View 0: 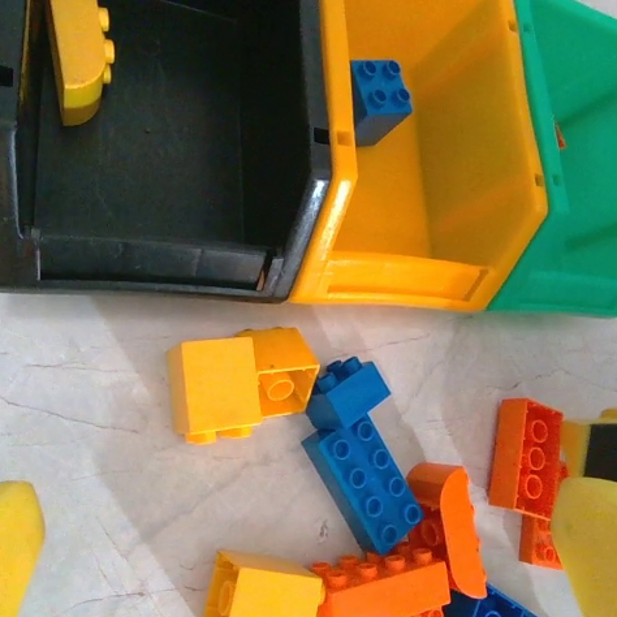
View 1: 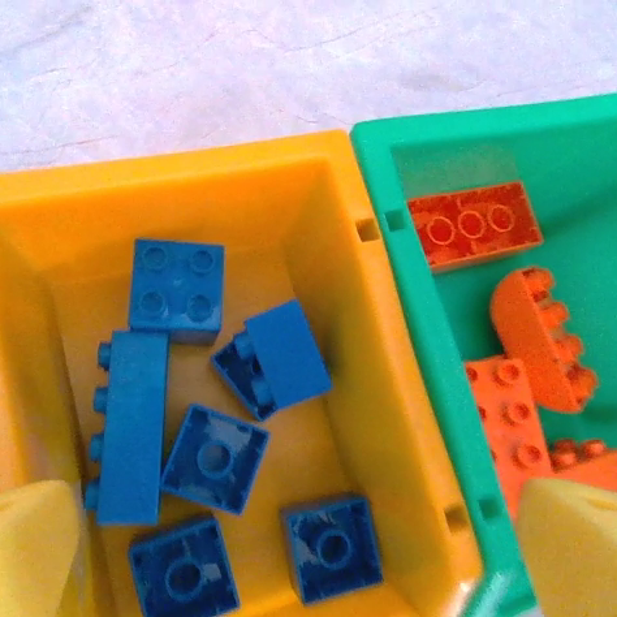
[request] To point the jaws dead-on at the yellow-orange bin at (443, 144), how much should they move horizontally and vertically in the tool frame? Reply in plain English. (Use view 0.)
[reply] 3.6 in to the right and 1.2 in up should do it.
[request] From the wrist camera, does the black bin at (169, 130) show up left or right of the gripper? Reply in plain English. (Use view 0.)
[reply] Easy: left.
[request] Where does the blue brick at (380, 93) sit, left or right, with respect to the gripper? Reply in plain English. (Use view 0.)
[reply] Confirmed: right.
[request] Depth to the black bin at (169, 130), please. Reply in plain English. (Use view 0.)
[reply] 10.2 in.
